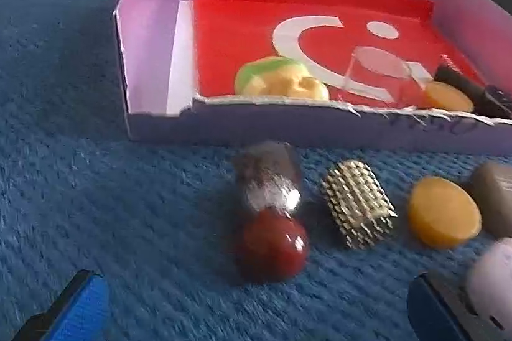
### check: width of the red bead at <270, 249> < 0.01 m? (yes/no)
no

### Which is the more distant of the pink-walled box at <170, 117> and the red bead at <270, 249>?
pink-walled box

